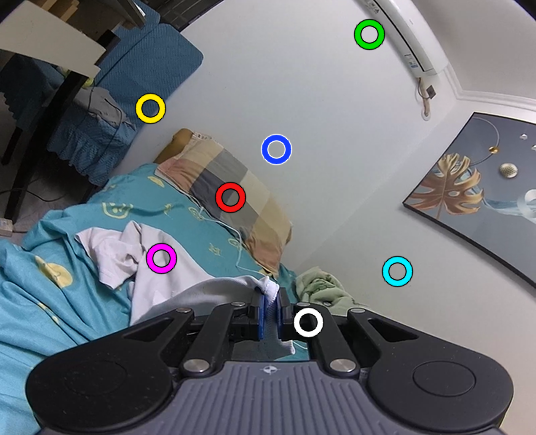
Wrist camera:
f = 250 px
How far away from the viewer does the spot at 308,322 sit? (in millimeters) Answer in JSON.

{"value_mm": 97}

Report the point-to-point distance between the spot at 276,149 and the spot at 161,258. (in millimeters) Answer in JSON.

{"value_mm": 1089}

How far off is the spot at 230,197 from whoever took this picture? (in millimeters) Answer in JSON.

{"value_mm": 1111}

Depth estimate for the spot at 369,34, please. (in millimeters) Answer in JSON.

{"value_mm": 1157}

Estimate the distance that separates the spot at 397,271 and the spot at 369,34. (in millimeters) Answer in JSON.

{"value_mm": 1511}

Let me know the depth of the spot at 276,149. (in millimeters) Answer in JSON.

{"value_mm": 1349}

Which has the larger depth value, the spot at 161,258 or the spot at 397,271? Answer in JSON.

{"value": "spot at 397,271"}

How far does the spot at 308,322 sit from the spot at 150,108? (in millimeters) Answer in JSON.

{"value_mm": 1357}

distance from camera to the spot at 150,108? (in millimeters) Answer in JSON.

{"value_mm": 1077}

